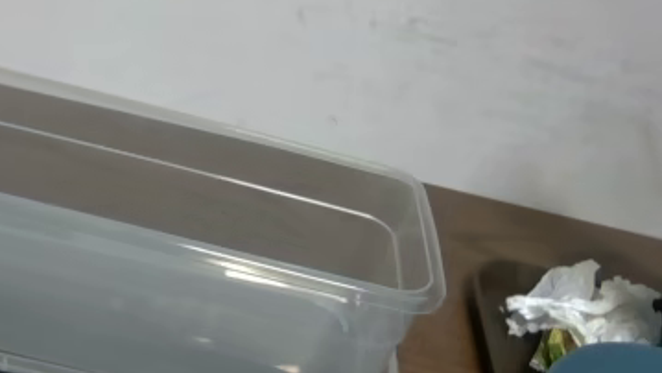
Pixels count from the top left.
(1) distance from camera to the point at column 37, row 159?
Solution: The camera is 385 mm from the point at column 37, row 159.
(2) What distance separates the point at column 576, row 135 from the camera?
Solution: I'd say 622 mm.
(3) Depth of the point at column 283, row 362 from the viewer?
Solution: Its depth is about 299 mm.
(4) Find the difference in distance from the camera, the point at column 423, row 4 versus the point at column 10, row 93.
Solution: It's 199 mm deeper.
(5) Can you tell if the point at column 552, row 211 is closer to the camera than the point at column 489, row 364?
Solution: No.
